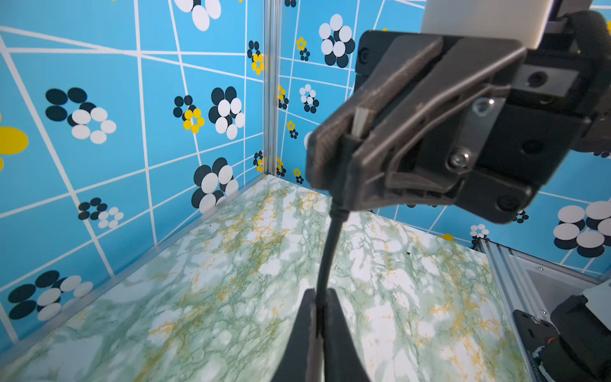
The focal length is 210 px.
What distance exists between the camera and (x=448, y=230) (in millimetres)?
659

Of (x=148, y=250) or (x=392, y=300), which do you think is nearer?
(x=392, y=300)

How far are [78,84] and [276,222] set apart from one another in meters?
0.433

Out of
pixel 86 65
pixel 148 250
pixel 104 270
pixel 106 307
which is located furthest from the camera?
pixel 148 250

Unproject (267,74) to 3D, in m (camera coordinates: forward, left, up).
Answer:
(0.665, 0.149, 0.306)

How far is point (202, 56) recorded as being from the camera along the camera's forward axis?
0.468 meters

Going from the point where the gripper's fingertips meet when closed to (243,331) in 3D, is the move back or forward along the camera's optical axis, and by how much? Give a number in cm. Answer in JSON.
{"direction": "forward", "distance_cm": 25.9}

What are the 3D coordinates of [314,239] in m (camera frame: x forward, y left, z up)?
(0.551, 0.002, -0.143)

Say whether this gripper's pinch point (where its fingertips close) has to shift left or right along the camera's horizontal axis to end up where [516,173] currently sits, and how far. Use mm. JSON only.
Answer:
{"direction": "right", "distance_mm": 92}

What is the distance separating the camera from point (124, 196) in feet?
1.329

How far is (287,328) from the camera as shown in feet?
1.202

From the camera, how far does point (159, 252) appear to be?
0.459 meters

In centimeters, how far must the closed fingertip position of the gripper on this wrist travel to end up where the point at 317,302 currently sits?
1.3

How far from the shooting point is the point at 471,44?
0.080 meters

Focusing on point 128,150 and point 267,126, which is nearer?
point 128,150

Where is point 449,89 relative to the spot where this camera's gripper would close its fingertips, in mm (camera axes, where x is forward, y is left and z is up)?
(-29, -41, 76)

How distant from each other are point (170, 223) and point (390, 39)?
57.8cm

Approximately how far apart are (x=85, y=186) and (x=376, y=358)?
542mm

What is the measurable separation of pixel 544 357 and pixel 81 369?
700 millimetres

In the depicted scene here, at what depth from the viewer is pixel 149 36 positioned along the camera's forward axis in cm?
36.6

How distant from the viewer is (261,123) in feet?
2.362

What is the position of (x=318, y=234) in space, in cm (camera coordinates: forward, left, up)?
(56.7, -0.8, -13.4)

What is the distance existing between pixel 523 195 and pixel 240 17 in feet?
2.106

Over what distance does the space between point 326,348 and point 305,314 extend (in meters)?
0.013

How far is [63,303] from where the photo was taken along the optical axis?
1.155ft

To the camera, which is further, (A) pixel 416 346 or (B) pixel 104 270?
(B) pixel 104 270

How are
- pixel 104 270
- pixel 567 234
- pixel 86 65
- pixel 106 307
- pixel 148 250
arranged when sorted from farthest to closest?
pixel 567 234 → pixel 148 250 → pixel 104 270 → pixel 106 307 → pixel 86 65
